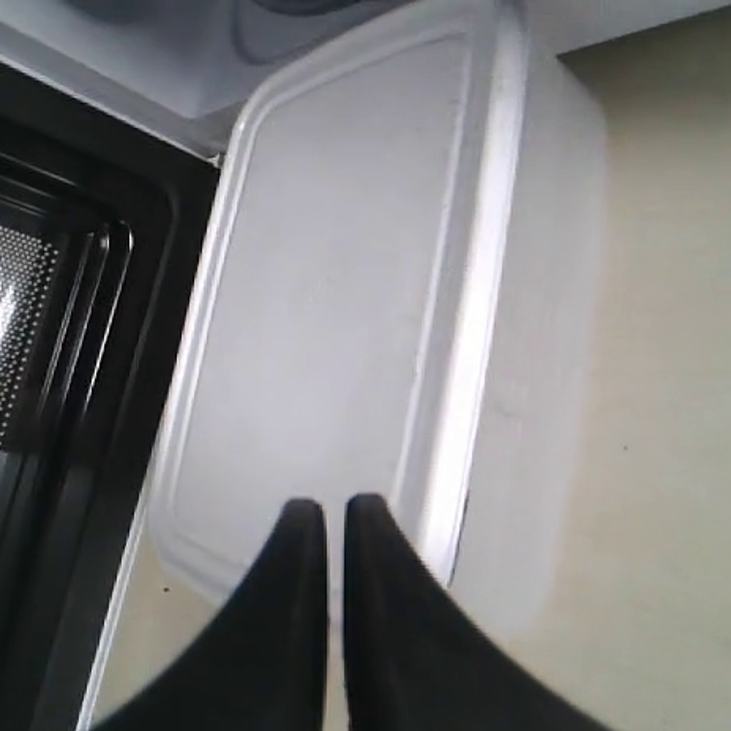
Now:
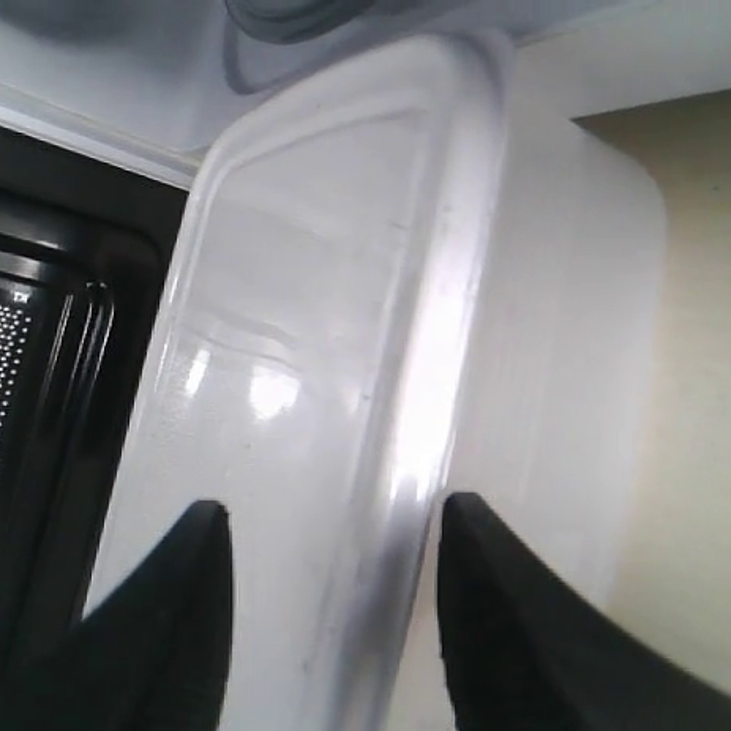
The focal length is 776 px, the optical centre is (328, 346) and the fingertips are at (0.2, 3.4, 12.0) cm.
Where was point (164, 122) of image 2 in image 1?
[179, 92]
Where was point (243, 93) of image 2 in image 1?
[256, 64]
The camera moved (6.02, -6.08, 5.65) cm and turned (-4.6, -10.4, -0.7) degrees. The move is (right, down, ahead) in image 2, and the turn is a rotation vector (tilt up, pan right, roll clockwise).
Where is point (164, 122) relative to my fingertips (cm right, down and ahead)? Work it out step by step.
In image 1: (179, 92)
Lens distortion: small
Without the rotation = (179, 92) rotated by (4.6, 10.4, 0.7) degrees = (323, 25)
Shift in x = 323 - 164 = 159 px
Pixels from centre = 323 - 328 = -5 px
Depth = (focal length * move right - pixels from centre * move ahead) / shift = (776 * 6.02 - (-5) * 5.65) / 159 = (4671.52 - (-28.25)) / 159 = 4699.77 / 159 = 29.6 cm
Right of the camera = (x - centre x) * depth / focal length = (164 - 328) * 29.6 / 776 = -6.3 cm
Down from the camera = (y - centre y) * depth / focal length = (122 - 346) * 29.6 / 776 = -8.5 cm
From the fingertips = (right, down, depth) - fingertips = (-6.3, -8.5, 29.6) - (0.2, 3.4, 12.0) = (-6.5, -11.9, 17.6) cm
Would the fingertips close on that exact spot? no
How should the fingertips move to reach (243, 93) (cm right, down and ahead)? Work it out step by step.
In image 1: (256, 64)
Lens distortion: small
Without the rotation = (256, 64) rotated by (4.6, 10.4, 0.7) degrees = (401, -9)
Shift in x = 401 - 243 = 158 px
Pixels from centre = 401 - 328 = 73 px
Depth = (focal length * move right - pixels from centre * move ahead) / shift = (776 * 6.02 - 73 * 5.65) / 158 = (4671.52 - 412.45) / 158 = 4259.07 / 158 = 27.0 cm
Right of the camera = (x - centre x) * depth / focal length = (243 - 328) * 27.0 / 776 = -3.0 cm
Down from the camera = (y - centre y) * depth / focal length = (93 - 346) * 27.0 / 776 = -8.8 cm
From the fingertips = (right, down, depth) - fingertips = (-3.0, -8.8, 27.0) - (0.2, 3.4, 12.0) = (-3.2, -12.2, 15.0) cm
Would the fingertips close on that exact spot? no
